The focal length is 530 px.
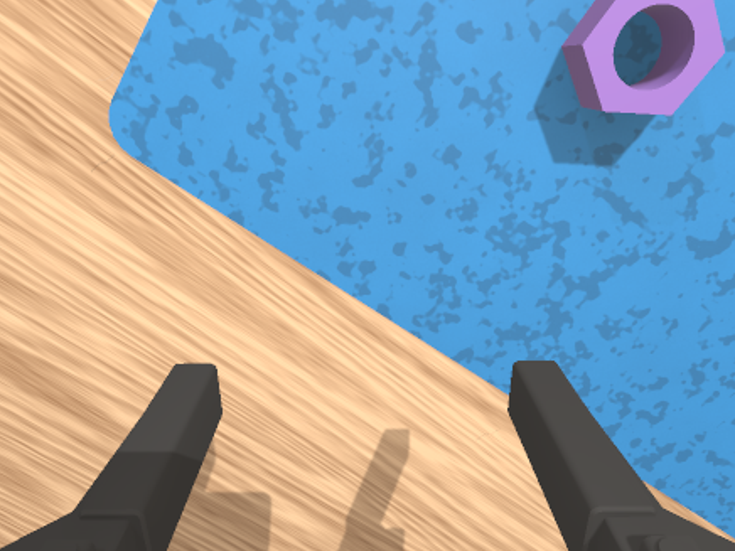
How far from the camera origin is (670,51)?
5.95 inches

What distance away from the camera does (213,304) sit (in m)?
0.19

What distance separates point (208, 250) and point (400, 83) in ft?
0.27

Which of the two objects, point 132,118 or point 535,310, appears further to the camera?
point 535,310

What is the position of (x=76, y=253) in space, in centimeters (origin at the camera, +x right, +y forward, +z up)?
(-10.1, 18.1, 0.8)

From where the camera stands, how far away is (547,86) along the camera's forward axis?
6.29 inches

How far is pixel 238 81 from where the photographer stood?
0.16 m

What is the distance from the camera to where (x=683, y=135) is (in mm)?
165

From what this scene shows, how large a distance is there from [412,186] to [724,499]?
18.6 cm

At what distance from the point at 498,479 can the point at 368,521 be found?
0.06 metres

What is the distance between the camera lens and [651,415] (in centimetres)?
20.3

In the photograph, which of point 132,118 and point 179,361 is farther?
point 179,361

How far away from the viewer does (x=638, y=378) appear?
0.645 feet

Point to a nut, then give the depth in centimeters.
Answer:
(678, 54), 14.7 centimeters

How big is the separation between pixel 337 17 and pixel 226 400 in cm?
14.0

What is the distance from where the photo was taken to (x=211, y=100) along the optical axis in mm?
162

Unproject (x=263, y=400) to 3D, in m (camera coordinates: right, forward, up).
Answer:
(-0.041, 0.202, -0.049)
